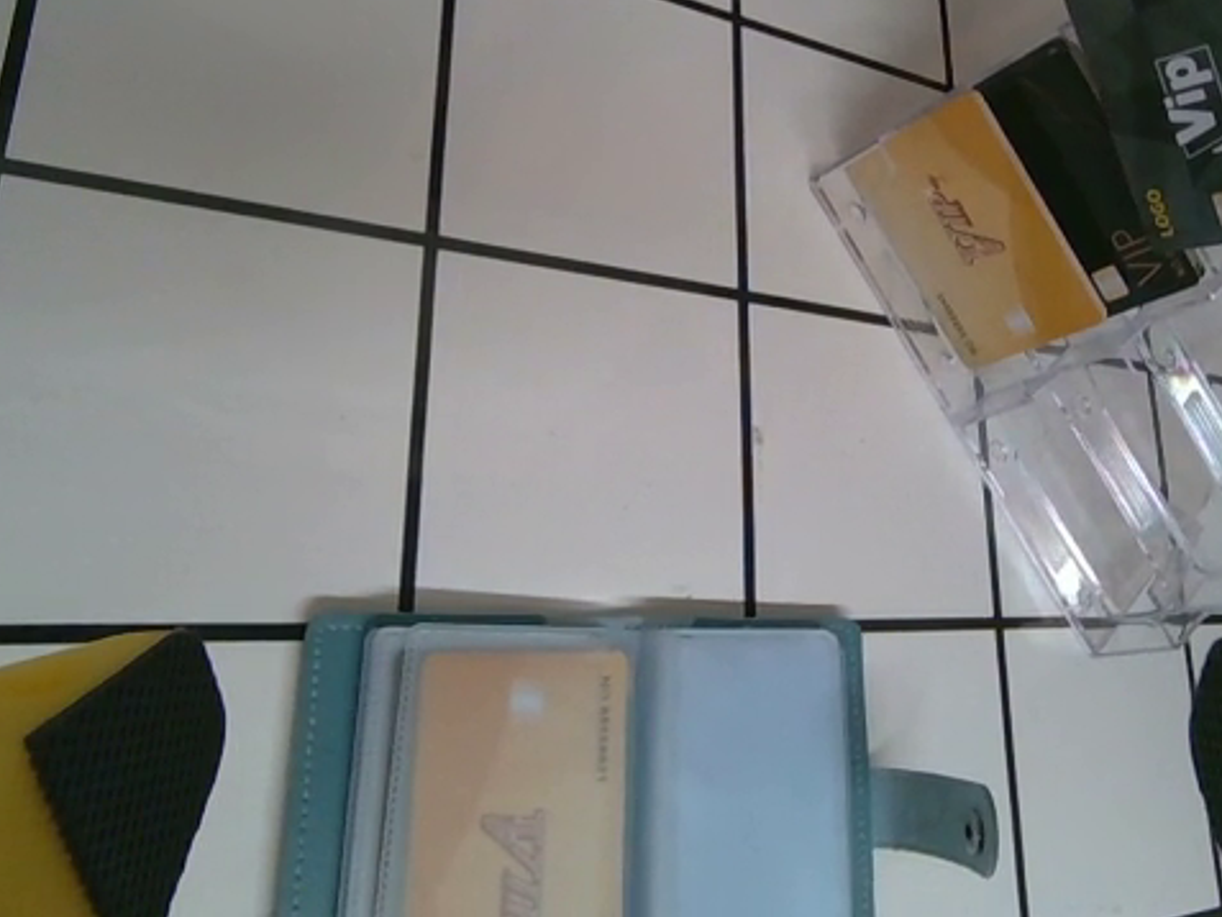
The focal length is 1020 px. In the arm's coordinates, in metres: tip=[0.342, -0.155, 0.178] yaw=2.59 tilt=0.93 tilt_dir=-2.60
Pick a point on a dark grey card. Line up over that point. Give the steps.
Dark grey card: at (1207, 78)
Going straight down, the gripper lands at: (314, 669)
Gap right in the image ≈ 0.193 m
Gap up in the image ≈ 0.153 m
Image right, in the arm's axes = (cos(yaw), sin(yaw)) = (cos(2.59), sin(2.59)) = (-0.852, 0.524)
Image up, in the arm's axes = (-sin(yaw), cos(yaw)) = (-0.524, -0.852)
Move = gap right × image right + gap up × image up = 0.193 × (-0.852, 0.524) + 0.153 × (-0.524, -0.852) = (-0.245, -0.029) m
Target = tip + move = (0.342, -0.155) + (-0.245, -0.029) = (0.097, -0.184) m
Distance to move = √((-0.245)² + (-0.029)²) = 0.247 m
Lined up to begin with (within 0.02 m)? 0.247 ≥ 0.02, so no
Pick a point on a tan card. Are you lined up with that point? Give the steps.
Tan card: at (513, 749)
Going straight down, the gripper lands at: (314, 669)
Gap right in the image ≈ 0.047 m
Gap up in the image ≈ -0.018 m
Image right, in the arm's axes = (cos(yaw), sin(yaw)) = (cos(2.59), sin(2.59)) = (-0.852, 0.524)
Image up, in the arm's axes = (-sin(yaw), cos(yaw)) = (-0.524, -0.852)
Move = gap right × image right + gap up × image up = 0.047 × (-0.852, 0.524) + (-0.018) × (-0.524, -0.852) = (-0.031, 0.040) m
Target = tip + move = (0.342, -0.155) + (-0.031, 0.040) = (0.311, -0.115) m
Distance to move = √((-0.031)² + 0.040²) = 0.051 m
Lined up (within 0.02 m)? 0.051 ≥ 0.02, so no
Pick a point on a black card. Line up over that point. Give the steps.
Black card: at (1079, 178)
Going straight down, the gripper lands at: (314, 669)
Gap right in the image ≈ 0.202 m
Gap up in the image ≈ 0.147 m
Image right, in the arm's axes = (cos(yaw), sin(yaw)) = (cos(2.59), sin(2.59)) = (-0.852, 0.524)
Image up, in the arm's axes = (-sin(yaw), cos(yaw)) = (-0.524, -0.852)
Move = gap right × image right + gap up × image up = 0.202 × (-0.852, 0.524) + 0.147 × (-0.524, -0.852) = (-0.249, -0.019) m
Target = tip + move = (0.342, -0.155) + (-0.249, -0.019) = (0.093, -0.174) m
Distance to move = √((-0.249)² + (-0.019)²) = 0.250 m
Lined up to begin with (within 0.02 m)? 0.250 ≥ 0.02, so no
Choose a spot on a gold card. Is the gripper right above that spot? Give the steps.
Gold card: at (985, 229)
Going straight down, the gripper lands at: (314, 669)
Gap right in the image ≈ 0.187 m
Gap up in the image ≈ 0.136 m
Image right, in the arm's axes = (cos(yaw), sin(yaw)) = (cos(2.59), sin(2.59)) = (-0.852, 0.524)
Image up, in the arm's axes = (-sin(yaw), cos(yaw)) = (-0.524, -0.852)
Move = gap right × image right + gap up × image up = 0.187 × (-0.852, 0.524) + 0.136 × (-0.524, -0.852) = (-0.231, -0.018) m
Target = tip + move = (0.342, -0.155) + (-0.231, -0.018) = (0.111, -0.173) m
Distance to move = √((-0.231)² + (-0.018)²) = 0.232 m
Lined up (within 0.02 m)? 0.232 ≥ 0.02, so no
